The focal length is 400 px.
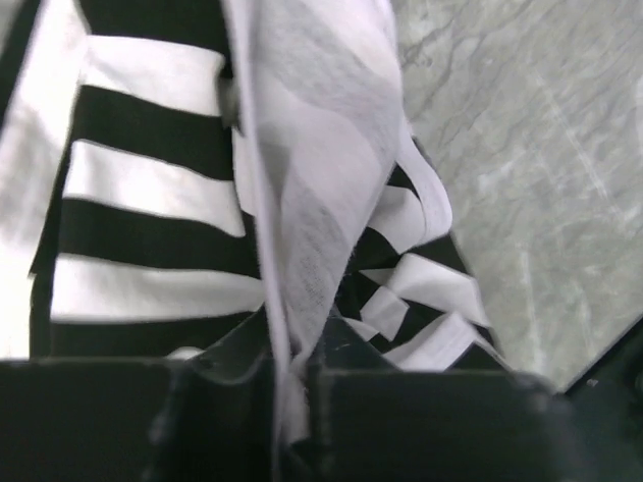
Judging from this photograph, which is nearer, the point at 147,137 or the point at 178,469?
the point at 178,469

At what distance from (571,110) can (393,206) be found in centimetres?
13.9

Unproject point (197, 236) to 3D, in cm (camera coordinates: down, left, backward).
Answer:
(-0.1, 4.5, -14.5)

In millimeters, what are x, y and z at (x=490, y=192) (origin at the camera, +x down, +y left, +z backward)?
(-24, -85, -199)

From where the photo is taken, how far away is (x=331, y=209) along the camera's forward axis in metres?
0.108

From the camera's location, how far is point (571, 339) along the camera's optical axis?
0.224 metres

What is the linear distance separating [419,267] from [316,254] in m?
0.067

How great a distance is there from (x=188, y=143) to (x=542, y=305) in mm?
196

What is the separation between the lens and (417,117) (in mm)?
184

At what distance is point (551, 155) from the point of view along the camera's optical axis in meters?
0.207

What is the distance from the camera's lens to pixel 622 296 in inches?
9.06

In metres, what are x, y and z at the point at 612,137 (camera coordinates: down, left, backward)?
(-0.057, -0.159, -0.216)

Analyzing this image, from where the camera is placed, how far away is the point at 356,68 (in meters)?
0.112

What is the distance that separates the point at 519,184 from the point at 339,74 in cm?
13.3

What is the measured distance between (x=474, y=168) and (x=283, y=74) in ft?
0.392

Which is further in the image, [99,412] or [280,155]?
[280,155]

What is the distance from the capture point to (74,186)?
5.26 inches

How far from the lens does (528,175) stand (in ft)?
0.669

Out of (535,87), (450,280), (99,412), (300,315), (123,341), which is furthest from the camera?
(535,87)

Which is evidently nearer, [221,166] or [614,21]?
[221,166]

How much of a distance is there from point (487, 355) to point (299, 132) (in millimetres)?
103

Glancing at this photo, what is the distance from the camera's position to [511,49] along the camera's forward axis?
0.194 meters

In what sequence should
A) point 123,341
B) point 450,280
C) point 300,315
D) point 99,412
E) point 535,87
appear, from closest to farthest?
point 99,412, point 300,315, point 123,341, point 450,280, point 535,87
